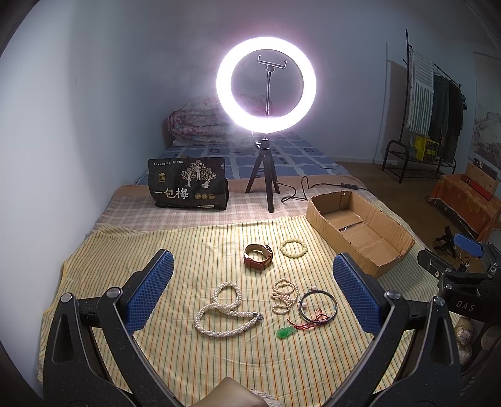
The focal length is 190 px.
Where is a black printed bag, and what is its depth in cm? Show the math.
Pixel: (187, 181)
Edge pixels: (188, 157), (188, 208)
Size in pixels = 208 - 157 = 51 px
True size ≈ 14.1 cm
Depth = focal length · true size / size in pixels = 190 · 14.1 / 51 = 52.5 cm
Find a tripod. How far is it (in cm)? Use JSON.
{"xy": [265, 157], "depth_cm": 52.4}
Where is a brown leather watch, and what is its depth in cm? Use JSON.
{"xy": [265, 249], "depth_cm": 38.9}
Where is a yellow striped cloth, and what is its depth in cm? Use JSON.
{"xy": [180, 356], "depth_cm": 19.9}
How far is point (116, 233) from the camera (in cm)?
41.8
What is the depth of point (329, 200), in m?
0.507
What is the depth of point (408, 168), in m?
1.814
